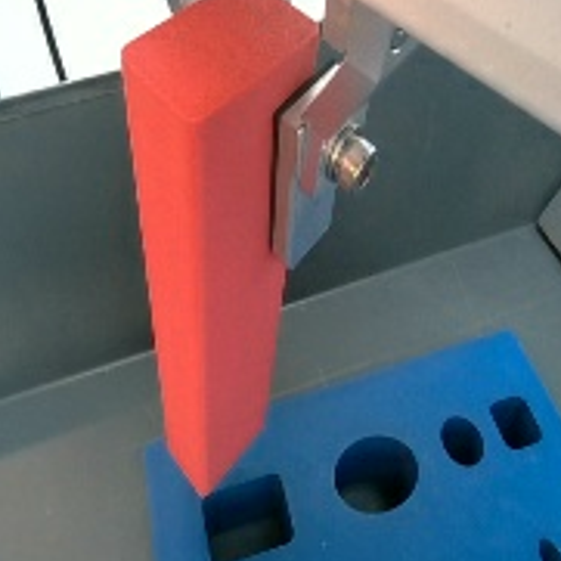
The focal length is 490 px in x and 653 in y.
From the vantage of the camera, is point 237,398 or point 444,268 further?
point 444,268

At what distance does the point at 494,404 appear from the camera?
28.6cm

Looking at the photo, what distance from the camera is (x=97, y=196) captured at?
290mm

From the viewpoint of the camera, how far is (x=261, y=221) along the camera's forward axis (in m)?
0.136

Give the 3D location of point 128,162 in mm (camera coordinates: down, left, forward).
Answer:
(-54, 93, 289)

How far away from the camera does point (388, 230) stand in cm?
37.9

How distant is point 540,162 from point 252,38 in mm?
357

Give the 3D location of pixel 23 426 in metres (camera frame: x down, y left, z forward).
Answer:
(0.075, 0.175, 0.313)

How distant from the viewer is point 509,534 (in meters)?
0.249

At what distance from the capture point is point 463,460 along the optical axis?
0.294 meters

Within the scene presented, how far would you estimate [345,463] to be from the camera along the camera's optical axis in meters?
0.276

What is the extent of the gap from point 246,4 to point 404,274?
11.81 inches

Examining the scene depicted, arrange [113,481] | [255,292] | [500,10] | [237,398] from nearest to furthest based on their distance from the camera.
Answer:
1. [500,10]
2. [255,292]
3. [237,398]
4. [113,481]

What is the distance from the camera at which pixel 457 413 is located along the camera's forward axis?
280 millimetres

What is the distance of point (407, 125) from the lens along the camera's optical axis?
345 mm

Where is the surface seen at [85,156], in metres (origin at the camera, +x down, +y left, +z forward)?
(-0.055, 0.116, 0.278)

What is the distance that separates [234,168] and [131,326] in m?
0.243

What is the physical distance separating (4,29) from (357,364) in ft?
0.955

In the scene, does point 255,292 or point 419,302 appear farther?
point 419,302

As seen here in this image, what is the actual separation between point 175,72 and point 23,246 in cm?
22.5

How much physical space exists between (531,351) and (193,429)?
0.283 metres

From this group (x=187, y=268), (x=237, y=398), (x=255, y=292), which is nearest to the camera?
(x=187, y=268)

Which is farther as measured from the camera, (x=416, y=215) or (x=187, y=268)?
(x=416, y=215)
